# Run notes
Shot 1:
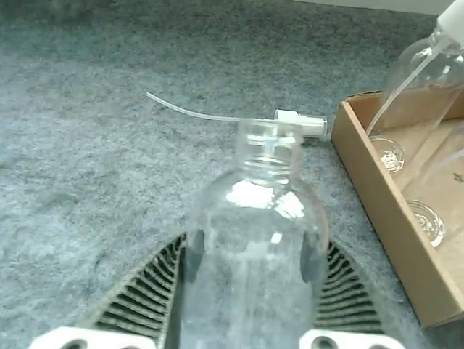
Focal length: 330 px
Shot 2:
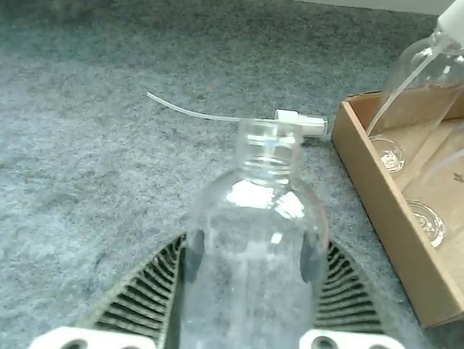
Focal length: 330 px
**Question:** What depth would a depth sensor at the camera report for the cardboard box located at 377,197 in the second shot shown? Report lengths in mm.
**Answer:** 216

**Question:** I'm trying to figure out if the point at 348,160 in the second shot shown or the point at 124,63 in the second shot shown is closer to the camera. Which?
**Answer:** point at 348,160 in the second shot shown

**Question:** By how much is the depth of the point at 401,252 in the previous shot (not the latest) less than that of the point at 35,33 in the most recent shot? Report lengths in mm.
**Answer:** 151

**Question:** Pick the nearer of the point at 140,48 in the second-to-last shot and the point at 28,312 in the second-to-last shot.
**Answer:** point at 28,312 in the second-to-last shot

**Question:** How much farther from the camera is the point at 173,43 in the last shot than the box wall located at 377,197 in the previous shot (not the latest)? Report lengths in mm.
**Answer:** 132

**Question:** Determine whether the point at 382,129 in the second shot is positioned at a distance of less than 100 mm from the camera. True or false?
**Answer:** False

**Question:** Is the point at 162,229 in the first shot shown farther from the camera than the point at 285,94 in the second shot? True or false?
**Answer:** False

